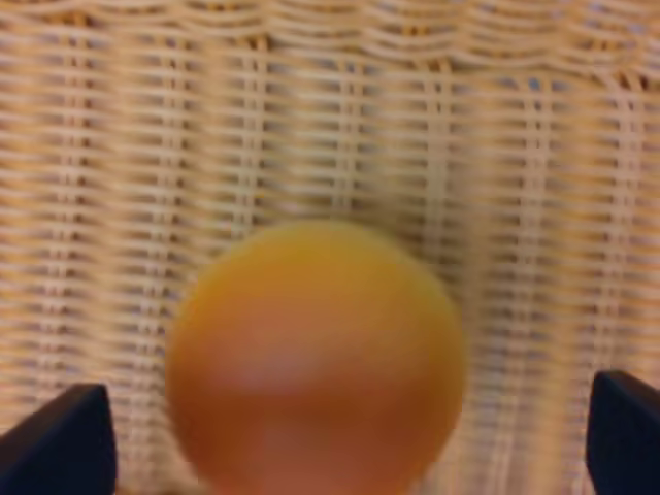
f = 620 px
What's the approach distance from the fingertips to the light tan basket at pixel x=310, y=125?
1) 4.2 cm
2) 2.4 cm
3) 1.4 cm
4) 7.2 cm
4) 7.2 cm
